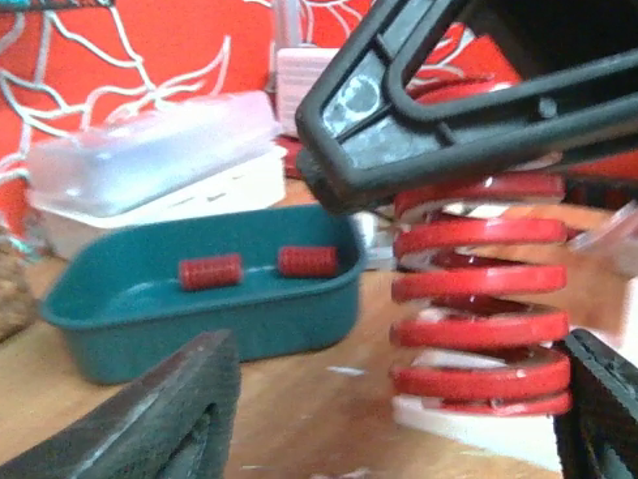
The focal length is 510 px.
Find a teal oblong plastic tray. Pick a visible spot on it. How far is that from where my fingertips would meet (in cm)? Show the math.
Where the fingertips would meet: at (392, 353), depth ~ 9.5 cm
Teal oblong plastic tray: at (128, 338), depth ~ 35.6 cm
Forward = object depth - fingertip depth = 35.6 - 9.5 = 26.1 cm
Right of the fingertips ~ -18.4 cm
Down from the fingertips ~ 8.2 cm
Distance = sqrt(forward**2 + right**2 + down**2) = sqrt(26.1**2 + (-18.4)**2 + 8.2**2) = 33.0 cm
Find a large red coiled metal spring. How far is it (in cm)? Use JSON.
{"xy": [514, 337], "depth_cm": 7.6}
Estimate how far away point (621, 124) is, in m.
0.069
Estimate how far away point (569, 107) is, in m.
0.070
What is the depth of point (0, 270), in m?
0.407
